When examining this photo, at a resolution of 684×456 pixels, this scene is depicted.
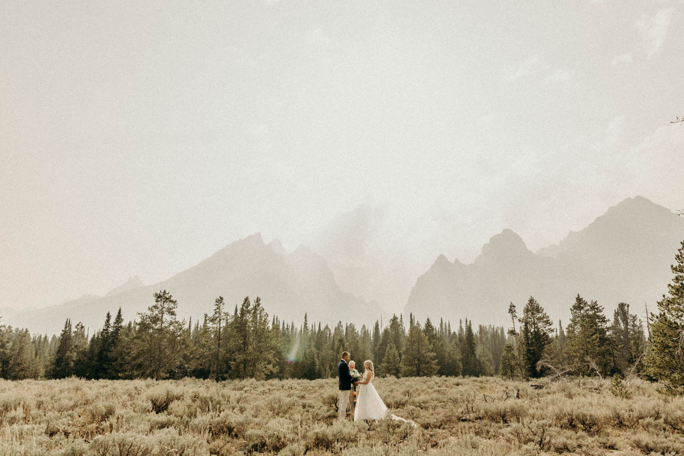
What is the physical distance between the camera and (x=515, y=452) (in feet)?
21.6

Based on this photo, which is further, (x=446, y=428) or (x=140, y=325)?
(x=140, y=325)

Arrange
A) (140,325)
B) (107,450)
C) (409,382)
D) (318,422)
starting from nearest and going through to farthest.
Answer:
(107,450), (318,422), (409,382), (140,325)

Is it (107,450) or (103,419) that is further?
(103,419)

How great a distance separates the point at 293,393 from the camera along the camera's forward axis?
16.6m

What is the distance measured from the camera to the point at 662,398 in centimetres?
1250

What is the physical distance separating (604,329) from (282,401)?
43863 mm

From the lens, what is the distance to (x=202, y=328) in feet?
134

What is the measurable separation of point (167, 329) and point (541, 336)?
46433mm

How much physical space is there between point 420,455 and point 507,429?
409cm

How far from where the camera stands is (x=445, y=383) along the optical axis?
2238 cm

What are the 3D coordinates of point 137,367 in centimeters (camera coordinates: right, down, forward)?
(-2538, 1733, 3647)

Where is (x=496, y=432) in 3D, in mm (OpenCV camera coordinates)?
(4715, 6229, 8930)

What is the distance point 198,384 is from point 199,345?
2344 centimetres

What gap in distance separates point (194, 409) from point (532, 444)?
9.82 meters

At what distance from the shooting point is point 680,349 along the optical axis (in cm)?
1247

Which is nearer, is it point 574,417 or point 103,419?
point 103,419

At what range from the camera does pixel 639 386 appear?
703 inches

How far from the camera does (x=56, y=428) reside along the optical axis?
6.98 m

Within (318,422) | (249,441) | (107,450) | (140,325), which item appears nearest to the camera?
(107,450)

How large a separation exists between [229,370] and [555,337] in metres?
44.8

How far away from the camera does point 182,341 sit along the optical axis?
36.2 meters

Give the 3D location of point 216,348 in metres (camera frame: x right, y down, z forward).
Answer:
(-18.11, 17.38, 42.41)
